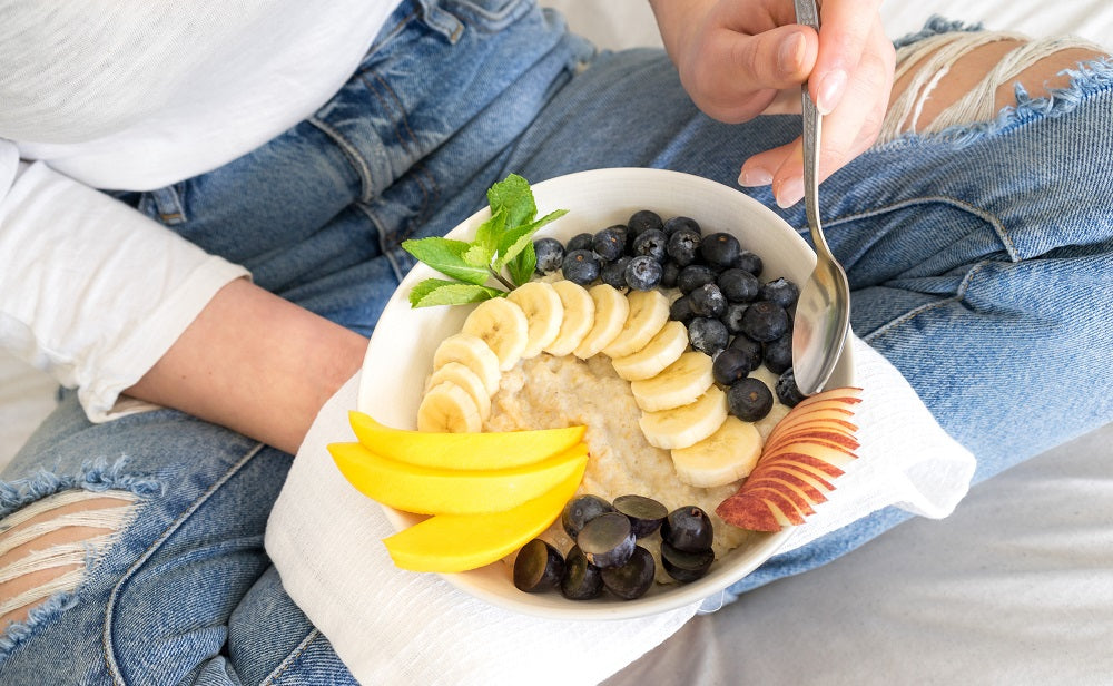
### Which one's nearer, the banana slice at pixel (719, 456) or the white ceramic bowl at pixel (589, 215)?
I'd say the banana slice.

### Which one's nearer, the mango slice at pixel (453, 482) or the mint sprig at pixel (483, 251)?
I'd say the mango slice.

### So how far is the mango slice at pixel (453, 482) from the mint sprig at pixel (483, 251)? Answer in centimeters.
I get 9.7 centimeters.

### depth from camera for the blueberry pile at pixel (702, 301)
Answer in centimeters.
About 36.1 centimeters.

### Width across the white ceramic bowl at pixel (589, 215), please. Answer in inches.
I'd put it at 7.0 inches.

